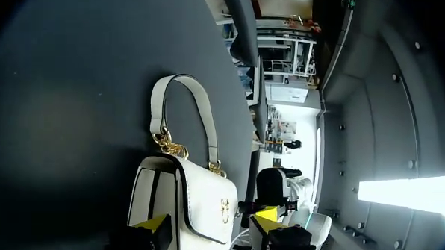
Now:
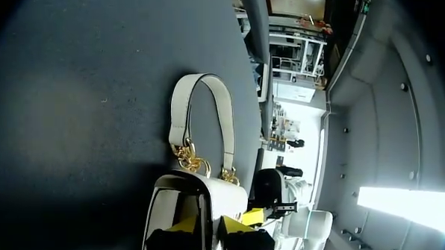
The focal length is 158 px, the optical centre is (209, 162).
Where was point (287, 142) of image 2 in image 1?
[283, 144]
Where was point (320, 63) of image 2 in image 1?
[311, 63]
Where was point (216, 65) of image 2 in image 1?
[196, 67]
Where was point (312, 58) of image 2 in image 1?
[303, 58]
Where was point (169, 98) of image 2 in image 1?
[149, 95]
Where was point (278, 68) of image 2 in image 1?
[270, 71]
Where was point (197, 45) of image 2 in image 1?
[175, 50]
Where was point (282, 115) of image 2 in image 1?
[277, 117]
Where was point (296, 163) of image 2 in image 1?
[294, 164]
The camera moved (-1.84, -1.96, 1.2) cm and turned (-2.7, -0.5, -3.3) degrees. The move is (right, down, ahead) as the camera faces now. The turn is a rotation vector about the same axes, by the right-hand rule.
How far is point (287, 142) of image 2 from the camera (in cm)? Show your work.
In image 1: (283, 144)
Lens distortion: too large to triangulate
Depth: about 464.6 cm
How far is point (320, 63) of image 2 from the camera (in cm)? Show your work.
In image 1: (311, 63)
Lens distortion: too large to triangulate
Depth: about 247.7 cm
